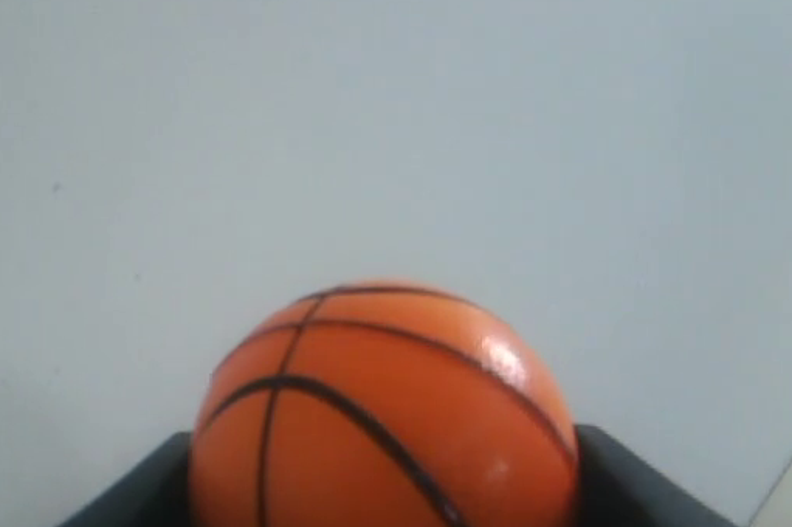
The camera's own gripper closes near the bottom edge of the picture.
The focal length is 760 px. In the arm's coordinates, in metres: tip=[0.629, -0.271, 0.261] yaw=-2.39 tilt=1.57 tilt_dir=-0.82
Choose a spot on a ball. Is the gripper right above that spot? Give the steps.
Ball: pixel (383, 471)
Spot straight below the gripper: (393, 517)
Error right in the picture ≈ 0.001 m
Error up in the picture ≈ -0.011 m, after correcting for the viewing angle (in raw pixels, the point is above the landing spot)
Picture right, in the arm's axes = (cos(yaw), sin(yaw)) = (cos(-2.39), sin(-2.39)) = (-0.731, -0.683)
Picture up, in the arm's axes = (-sin(yaw), cos(yaw)) = (0.683, -0.731)
Move = error right × picture right + error up × picture up = 0.001 × (-0.731, -0.683) + (-0.011) × (0.683, -0.731) = (-0.008, 0.007) m
New position = tip + move = (0.629, -0.271) + (-0.008, 0.007) = (0.621, -0.264) m
Distance to move = √((-0.008)² + 0.007²) = 0.011 m
Lined up (within 0.02 m)? 0.011 < 0.02, so yes
